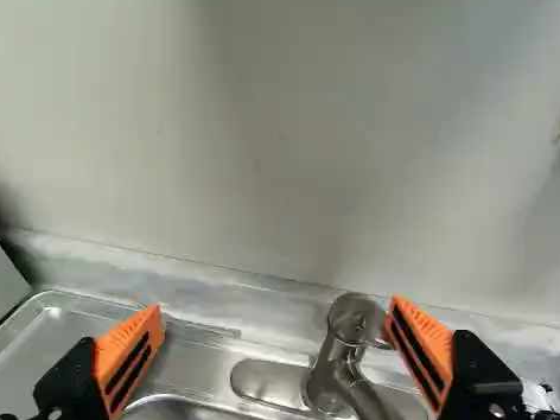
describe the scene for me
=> A gripper with two orange-and-black fingers is held over a stainless steel sink with a metal faucet. Behind the sink is a plain, pale wall with soft shadows on it.
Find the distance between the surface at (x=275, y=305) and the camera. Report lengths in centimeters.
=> 40.4
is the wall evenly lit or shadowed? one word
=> Shadowed
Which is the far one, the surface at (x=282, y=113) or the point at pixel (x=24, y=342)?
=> point at pixel (x=24, y=342)
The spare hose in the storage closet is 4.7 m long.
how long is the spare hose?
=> 4.7 m
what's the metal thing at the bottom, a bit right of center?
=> It's a metal sink faucet.
